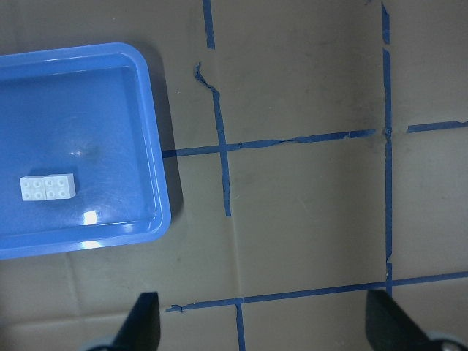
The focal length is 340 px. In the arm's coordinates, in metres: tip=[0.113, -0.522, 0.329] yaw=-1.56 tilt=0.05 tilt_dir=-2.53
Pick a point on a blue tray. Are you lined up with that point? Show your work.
Blue tray: pixel (78, 116)
Spot straight below the gripper: (238, 185)
Offset right in the picture ≈ -0.218 m
Offset up in the picture ≈ 0.101 m
Picture right, in the arm's axes = (cos(yaw), sin(yaw)) = (cos(-1.56), sin(-1.56)) = (0.011, -1.000)
Picture up, in the arm's axes = (-sin(yaw), cos(yaw)) = (1.000, 0.011)
Move = offset right · picture right + offset up · picture up = -0.218 · (0.011, -1.000) + 0.101 · (1.000, 0.011) = (0.099, 0.219) m
New position = tip + move = (0.113, -0.522) + (0.099, 0.219) = (0.212, -0.303) m
Length of the move = √(0.099² + 0.219²) = 0.240 m
Lined up (within 0.02 m)? 0.240 ≥ 0.02, so no
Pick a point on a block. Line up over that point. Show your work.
Block: pixel (33, 189)
Spot straight below the gripper: (238, 185)
Offset right in the picture ≈ -0.280 m
Offset up in the picture ≈ 0.003 m
Picture right, in the arm's axes = (cos(yaw), sin(yaw)) = (cos(-1.56), sin(-1.56)) = (0.011, -1.000)
Picture up, in the arm's axes = (-sin(yaw), cos(yaw)) = (1.000, 0.011)
Move = offset right · picture right + offset up · picture up = -0.280 · (0.011, -1.000) + 0.003 · (1.000, 0.011) = (0.000, 0.280) m
New position = tip + move = (0.113, -0.522) + (0.000, 0.280) = (0.113, -0.242) m
Length of the move = √(0.000² + 0.280²) = 0.280 m
Lined up to begin with (within 0.02 m)? 0.280 ≥ 0.02, so no
